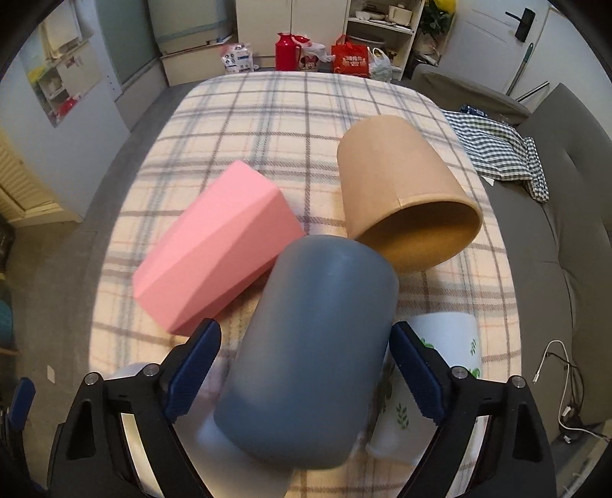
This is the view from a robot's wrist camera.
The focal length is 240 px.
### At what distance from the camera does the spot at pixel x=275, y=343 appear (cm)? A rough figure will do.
9cm or so.

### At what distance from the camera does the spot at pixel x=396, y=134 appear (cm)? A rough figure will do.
12cm or so.

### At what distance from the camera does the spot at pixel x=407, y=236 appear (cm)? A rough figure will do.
18cm or so.

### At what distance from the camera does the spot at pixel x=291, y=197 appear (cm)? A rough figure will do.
19cm or so.

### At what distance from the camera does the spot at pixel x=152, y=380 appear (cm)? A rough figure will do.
6cm or so.

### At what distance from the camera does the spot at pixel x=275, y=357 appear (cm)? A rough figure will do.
8cm or so.

